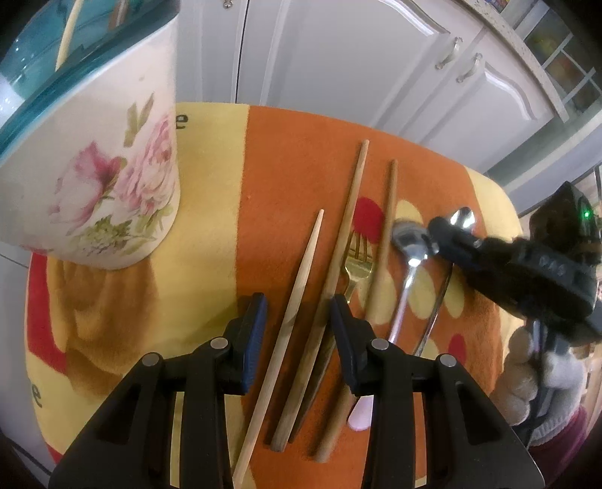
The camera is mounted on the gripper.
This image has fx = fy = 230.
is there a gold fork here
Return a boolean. True
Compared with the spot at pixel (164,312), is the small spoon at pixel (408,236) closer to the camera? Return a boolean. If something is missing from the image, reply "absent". False
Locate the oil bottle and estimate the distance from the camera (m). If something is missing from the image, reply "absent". absent
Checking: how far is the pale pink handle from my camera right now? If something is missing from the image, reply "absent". 0.112 m.
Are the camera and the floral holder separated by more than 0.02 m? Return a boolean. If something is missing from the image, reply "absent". True
